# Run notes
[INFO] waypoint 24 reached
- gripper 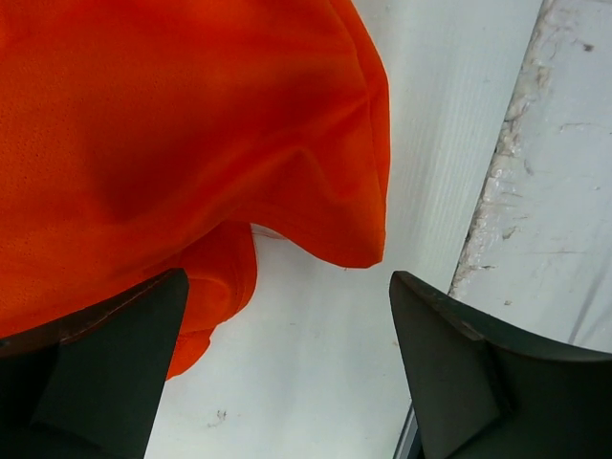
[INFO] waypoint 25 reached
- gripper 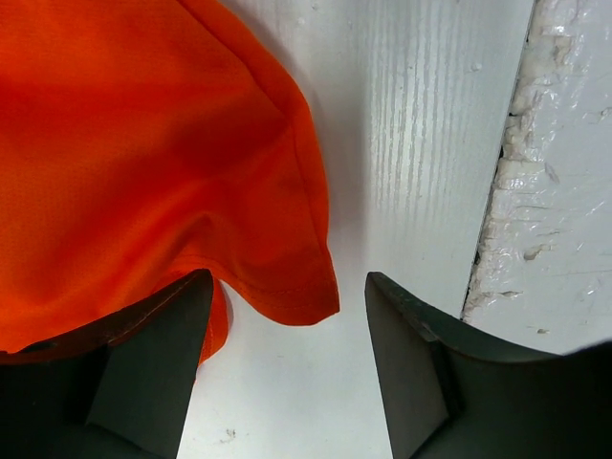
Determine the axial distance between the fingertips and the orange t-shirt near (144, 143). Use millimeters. roughly 25 millimeters
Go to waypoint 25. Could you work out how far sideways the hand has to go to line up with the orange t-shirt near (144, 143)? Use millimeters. left by 49 millimeters
